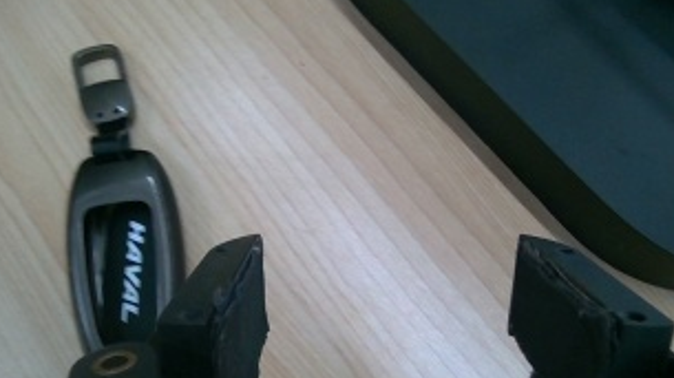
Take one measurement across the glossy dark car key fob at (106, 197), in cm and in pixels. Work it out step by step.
Real span ≈ 3.7 cm
Edge pixels: (71, 197), (173, 197)
Span in pixels = 173 - 71 = 102 px
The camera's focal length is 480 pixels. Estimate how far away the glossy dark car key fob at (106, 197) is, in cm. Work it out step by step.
Depth = focal length × real span / span in pixels = 480 × 3.7 / 102 = 17.4 cm
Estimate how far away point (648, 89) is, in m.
0.24
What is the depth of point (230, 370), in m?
0.08
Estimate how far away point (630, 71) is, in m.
0.24
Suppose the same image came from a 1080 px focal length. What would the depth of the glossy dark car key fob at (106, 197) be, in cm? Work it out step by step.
Depth = focal length × real span / span in pixels = 1080 × 3.7 / 102 = 39.2 cm
